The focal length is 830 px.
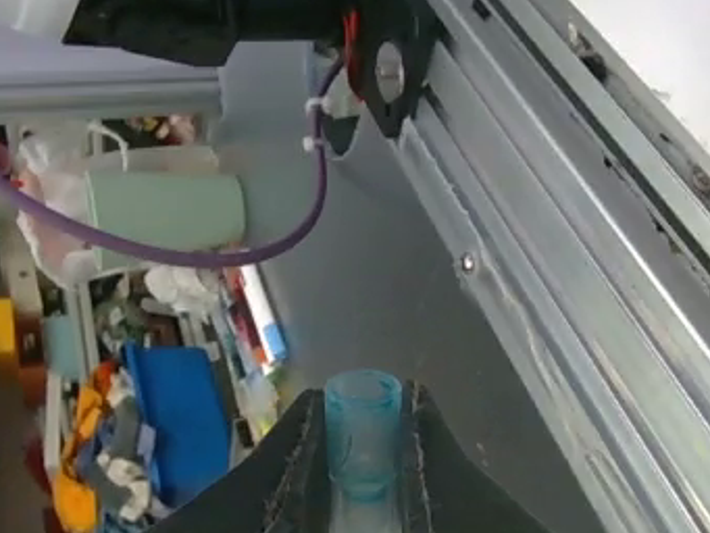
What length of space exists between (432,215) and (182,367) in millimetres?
1326

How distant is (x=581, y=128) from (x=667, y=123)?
0.04 meters

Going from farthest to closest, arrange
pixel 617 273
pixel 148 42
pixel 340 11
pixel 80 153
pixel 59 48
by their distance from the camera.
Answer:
1. pixel 80 153
2. pixel 59 48
3. pixel 340 11
4. pixel 148 42
5. pixel 617 273

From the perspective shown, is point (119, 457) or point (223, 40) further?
point (119, 457)

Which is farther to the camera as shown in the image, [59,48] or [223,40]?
[59,48]

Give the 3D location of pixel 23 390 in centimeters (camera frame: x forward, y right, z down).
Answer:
(183.8, -72.9, 27.4)

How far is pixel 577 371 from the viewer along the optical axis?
28.6 cm

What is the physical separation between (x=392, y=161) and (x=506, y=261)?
118 millimetres

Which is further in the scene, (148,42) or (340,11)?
(340,11)

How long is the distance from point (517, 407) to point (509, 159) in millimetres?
99

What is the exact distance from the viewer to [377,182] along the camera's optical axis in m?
0.45

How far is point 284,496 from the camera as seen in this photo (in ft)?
0.30

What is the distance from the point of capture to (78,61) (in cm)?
68.0

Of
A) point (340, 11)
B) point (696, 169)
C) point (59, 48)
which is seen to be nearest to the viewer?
point (696, 169)

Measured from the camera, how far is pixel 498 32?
0.31m

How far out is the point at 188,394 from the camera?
158.1cm

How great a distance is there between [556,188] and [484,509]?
0.22 metres

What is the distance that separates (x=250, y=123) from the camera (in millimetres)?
660

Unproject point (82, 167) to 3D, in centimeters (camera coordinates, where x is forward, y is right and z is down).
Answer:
(70.9, -22.9, -8.3)

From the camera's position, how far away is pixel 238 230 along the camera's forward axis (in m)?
0.71

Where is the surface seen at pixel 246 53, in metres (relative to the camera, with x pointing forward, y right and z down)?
(0.646, -0.083, -0.164)

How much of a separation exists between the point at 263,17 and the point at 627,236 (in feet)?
0.74

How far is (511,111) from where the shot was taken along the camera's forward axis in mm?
311
